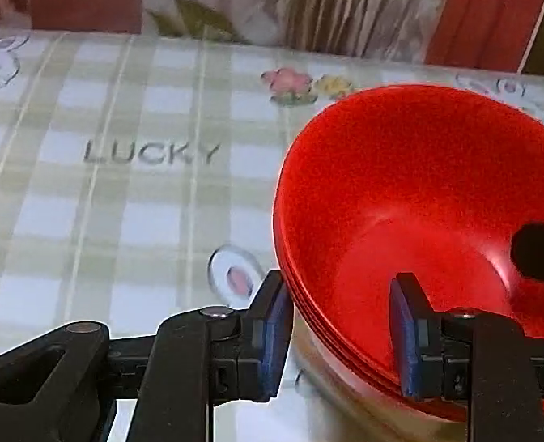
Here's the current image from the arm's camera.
**Which would the camera see as farther away: point x=217, y=36 or point x=149, y=131?**
point x=217, y=36

**Camera distance of point x=260, y=228, in inches?**
15.0

**Find the red bowls and give the pixel. If something is missing from the image, reply "not visible".**
x=447, y=210

